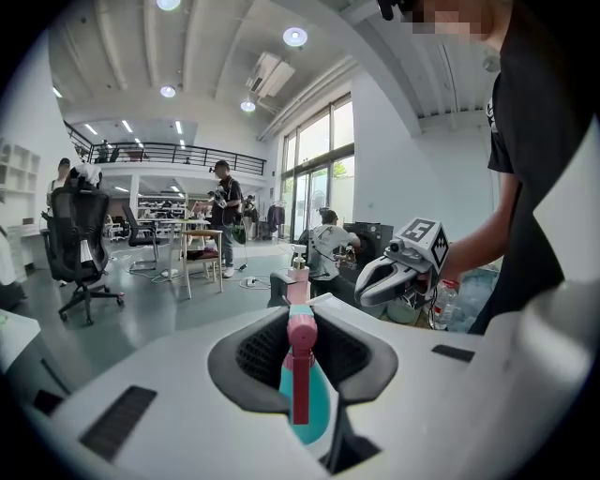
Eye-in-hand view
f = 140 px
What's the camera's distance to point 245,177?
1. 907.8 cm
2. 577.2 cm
2
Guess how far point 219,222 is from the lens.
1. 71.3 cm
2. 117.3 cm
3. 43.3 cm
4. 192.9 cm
4
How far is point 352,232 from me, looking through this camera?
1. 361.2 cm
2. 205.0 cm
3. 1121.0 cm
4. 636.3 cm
2
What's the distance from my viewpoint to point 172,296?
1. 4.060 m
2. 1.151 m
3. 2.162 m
2
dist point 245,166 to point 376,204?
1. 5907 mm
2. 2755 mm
1
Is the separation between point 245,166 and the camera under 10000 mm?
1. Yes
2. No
1
